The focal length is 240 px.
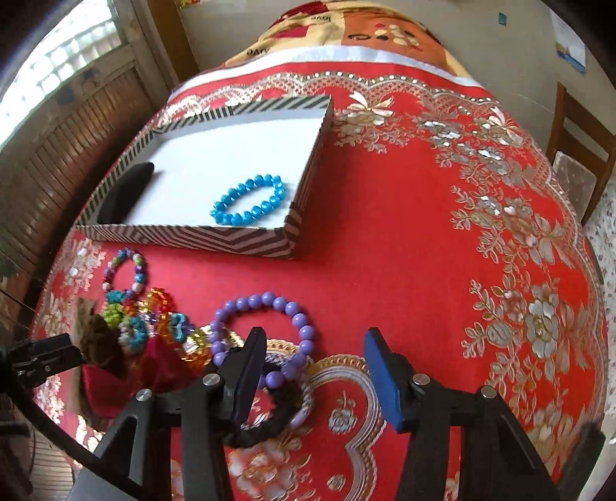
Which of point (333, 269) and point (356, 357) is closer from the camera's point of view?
point (356, 357)

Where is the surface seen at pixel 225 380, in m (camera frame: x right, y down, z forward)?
(-0.030, 0.038, 0.075)

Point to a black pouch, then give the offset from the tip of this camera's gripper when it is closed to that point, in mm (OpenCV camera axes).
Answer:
[124,190], offset (-242, -145, 97)

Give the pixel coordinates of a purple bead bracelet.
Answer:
(265,335)

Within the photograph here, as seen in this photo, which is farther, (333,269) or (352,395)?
(333,269)

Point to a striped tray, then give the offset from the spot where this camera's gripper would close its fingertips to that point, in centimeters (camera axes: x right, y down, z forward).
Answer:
[199, 236], offset (-8.2, -6.4, 3.1)

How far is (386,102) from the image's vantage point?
0.907 ft

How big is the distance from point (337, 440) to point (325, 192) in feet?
0.62

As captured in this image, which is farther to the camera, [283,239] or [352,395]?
[283,239]

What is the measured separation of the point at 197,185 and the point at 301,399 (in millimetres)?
238

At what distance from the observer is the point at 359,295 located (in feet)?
0.50

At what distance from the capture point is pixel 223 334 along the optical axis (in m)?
0.15

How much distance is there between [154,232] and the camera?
6.67 inches

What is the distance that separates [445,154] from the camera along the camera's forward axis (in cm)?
21.3

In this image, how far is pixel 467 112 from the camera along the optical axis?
249mm

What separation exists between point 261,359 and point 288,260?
8.6 cm

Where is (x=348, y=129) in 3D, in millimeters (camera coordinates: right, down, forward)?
(48, -176, 251)

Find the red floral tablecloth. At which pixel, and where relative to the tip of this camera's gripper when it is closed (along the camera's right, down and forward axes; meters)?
(443, 269), offset (0.095, -0.039, 0.023)

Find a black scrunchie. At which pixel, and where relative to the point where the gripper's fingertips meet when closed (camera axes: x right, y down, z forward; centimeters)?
[268, 420], offset (-2.3, 4.3, -1.9)

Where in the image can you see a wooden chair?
(582, 151)

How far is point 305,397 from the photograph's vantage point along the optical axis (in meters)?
0.12

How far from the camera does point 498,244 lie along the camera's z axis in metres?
0.15

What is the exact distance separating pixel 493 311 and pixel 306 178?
0.567 ft
